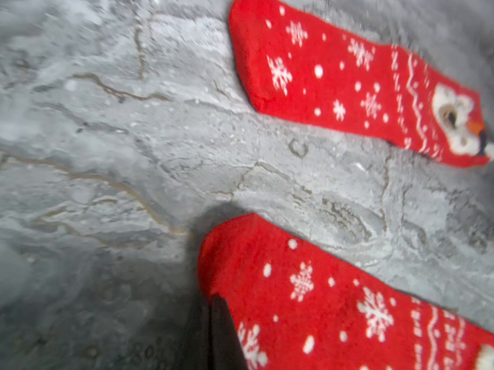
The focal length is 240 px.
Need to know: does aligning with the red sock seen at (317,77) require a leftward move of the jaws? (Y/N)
N
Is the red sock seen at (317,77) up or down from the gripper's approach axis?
Up
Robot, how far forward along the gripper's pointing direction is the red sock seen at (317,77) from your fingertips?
Roughly 10.8 centimeters
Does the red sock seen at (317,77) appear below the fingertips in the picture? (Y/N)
N
